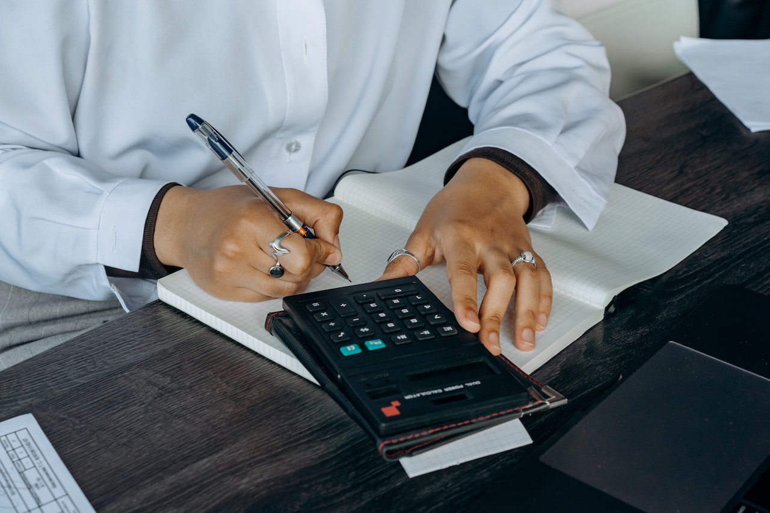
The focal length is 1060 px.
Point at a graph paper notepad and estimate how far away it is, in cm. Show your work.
Position in the image: (562, 245)
Opposite edges: (158, 283), (723, 225)
Size in pixels = √((723 - 158)² + (283 - 225)²) = 568 px
Real size ≈ 37.4 cm
Depth = focal length · real size / size in pixels = 1060 · 37.4 / 568 = 69.8 cm
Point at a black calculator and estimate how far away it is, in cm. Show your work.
Position in the image: (403, 354)
Opposite edges: (283, 299), (521, 405)
Size in pixels = √((521 - 283)² + (405 - 299)²) = 261 px
Real size ≈ 13.4 cm
Depth = focal length · real size / size in pixels = 1060 · 13.4 / 261 = 54.4 cm
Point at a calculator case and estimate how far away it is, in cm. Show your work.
Position in the image: (412, 431)
Opposite edges: (267, 329), (565, 401)
Size in pixels = √((565 - 267)² + (401 - 329)²) = 307 px
Real size ≈ 15.2 cm
Depth = focal length · real size / size in pixels = 1060 · 15.2 / 307 = 52.5 cm
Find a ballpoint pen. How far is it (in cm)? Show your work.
Position in the image: (250, 178)
Opposite edges: (189, 115), (349, 280)
Size in pixels = √((349 - 189)² + (280 - 115)²) = 230 px
Real size ≈ 13.4 cm
Depth = focal length · real size / size in pixels = 1060 · 13.4 / 230 = 61.8 cm
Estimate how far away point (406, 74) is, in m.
0.929
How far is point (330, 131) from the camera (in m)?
0.867
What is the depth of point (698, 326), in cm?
62.3
